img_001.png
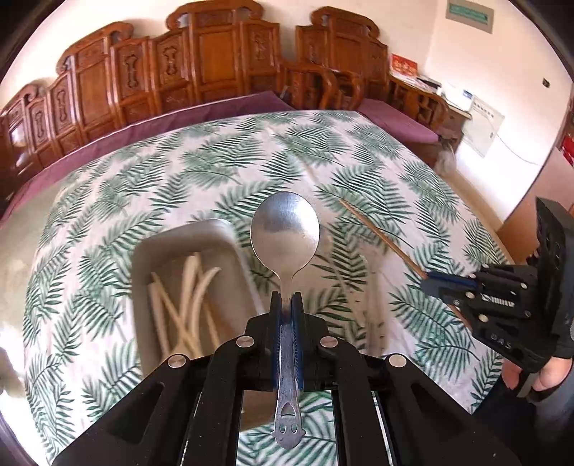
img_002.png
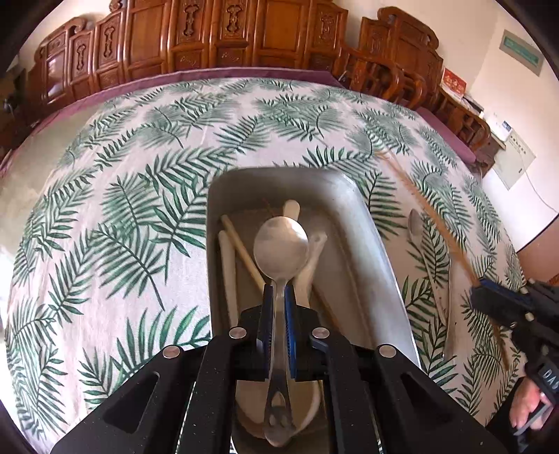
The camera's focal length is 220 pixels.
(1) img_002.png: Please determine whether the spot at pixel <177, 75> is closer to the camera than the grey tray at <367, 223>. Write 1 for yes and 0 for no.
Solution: 0
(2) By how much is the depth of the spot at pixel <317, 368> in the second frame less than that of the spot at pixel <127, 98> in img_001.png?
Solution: 66.5 centimetres
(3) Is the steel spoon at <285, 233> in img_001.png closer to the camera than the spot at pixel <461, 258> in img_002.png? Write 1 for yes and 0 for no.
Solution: 1
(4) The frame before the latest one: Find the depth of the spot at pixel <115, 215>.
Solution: 29.9 centimetres
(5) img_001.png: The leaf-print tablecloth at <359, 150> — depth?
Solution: 46.3 centimetres
